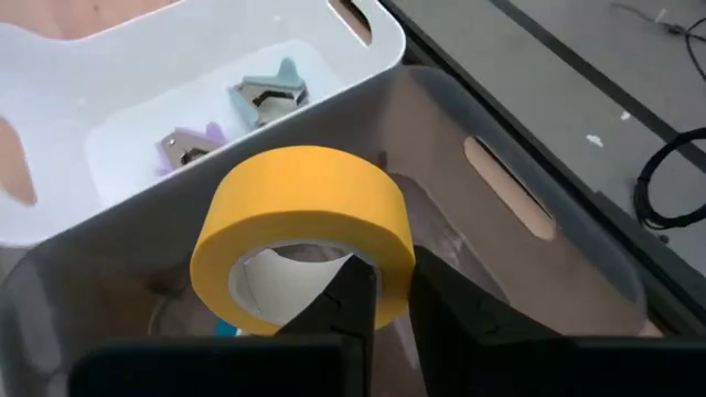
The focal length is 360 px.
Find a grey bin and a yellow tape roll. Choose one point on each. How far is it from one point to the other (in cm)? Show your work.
Grey bin: pixel (96, 288), depth ≈ 16.3 cm
Yellow tape roll: pixel (305, 193), depth ≈ 7.6 cm
Difference across the image ≈ 11.7 cm
Depth difference = 16.3 - 7.6 = 8.7 cm
Total distance = √(difference across the image² + depth difference²) = √(11.7² + 8.7²) = 14.6 cm
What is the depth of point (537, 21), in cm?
153.3
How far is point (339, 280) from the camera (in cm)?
8.0
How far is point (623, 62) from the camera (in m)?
1.419
